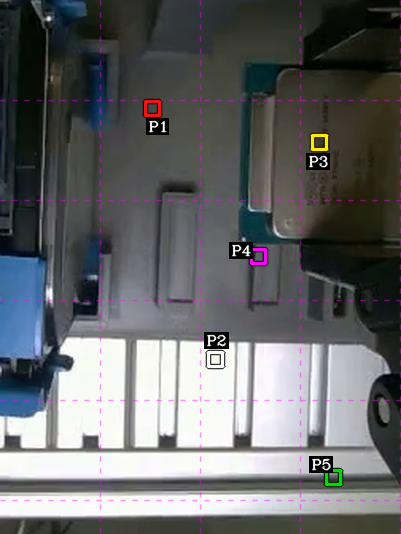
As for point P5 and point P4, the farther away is point P5.
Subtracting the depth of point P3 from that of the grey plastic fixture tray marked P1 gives 16.4 centimetres.
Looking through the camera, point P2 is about 33.4 centimetres away.
